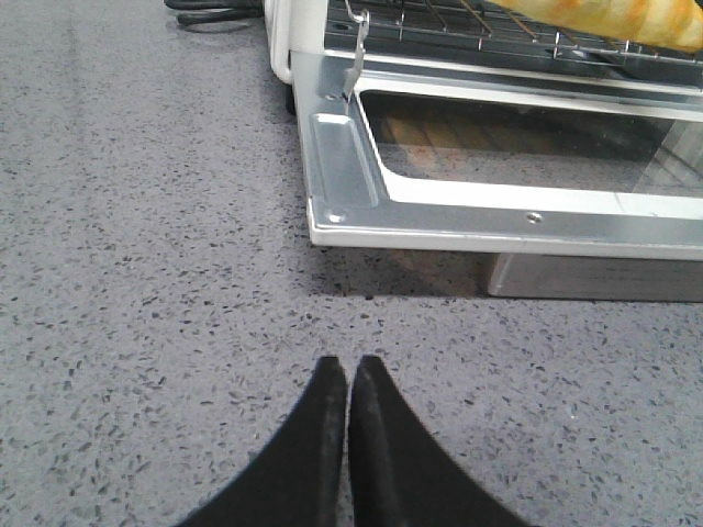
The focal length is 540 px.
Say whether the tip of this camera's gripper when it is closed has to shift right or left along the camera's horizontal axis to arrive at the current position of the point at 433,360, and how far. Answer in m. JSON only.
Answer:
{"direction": "right", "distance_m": 0.028}

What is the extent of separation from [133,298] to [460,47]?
262mm

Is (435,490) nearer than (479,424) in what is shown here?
Yes

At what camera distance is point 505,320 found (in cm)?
20.6

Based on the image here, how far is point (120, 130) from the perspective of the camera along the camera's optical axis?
0.287m

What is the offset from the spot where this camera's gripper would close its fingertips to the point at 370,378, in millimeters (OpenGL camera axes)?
(4, 8, 17)

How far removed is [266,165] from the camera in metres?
0.277

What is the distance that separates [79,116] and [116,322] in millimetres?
162

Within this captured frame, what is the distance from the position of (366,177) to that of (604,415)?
0.115m

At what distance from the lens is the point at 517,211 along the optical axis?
0.672 ft

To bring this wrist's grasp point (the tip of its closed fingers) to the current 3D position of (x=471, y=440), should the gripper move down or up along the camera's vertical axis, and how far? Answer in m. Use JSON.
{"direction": "down", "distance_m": 0.026}

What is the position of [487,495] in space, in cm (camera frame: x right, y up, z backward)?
(1.7, -3.1, -6.7)

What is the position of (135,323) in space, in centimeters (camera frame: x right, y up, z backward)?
(-7.1, -2.7, -17.9)

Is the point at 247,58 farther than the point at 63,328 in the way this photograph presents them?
Yes

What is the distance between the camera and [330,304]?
199 mm

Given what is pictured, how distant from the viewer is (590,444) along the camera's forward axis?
0.543ft

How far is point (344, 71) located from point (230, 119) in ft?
0.246

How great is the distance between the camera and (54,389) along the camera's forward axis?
0.156 m

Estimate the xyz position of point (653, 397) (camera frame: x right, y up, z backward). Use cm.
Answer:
(10.1, -5.3, -18.4)

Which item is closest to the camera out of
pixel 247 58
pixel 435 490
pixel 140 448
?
pixel 435 490

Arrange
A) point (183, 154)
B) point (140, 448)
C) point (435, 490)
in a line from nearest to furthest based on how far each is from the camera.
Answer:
1. point (435, 490)
2. point (140, 448)
3. point (183, 154)

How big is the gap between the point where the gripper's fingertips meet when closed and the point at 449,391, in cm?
6.7

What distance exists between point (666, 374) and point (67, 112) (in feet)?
1.007

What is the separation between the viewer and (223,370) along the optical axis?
0.553 feet

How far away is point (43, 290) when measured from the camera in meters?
0.186

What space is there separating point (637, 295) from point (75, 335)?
21.0 centimetres

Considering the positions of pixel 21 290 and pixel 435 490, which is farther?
pixel 21 290
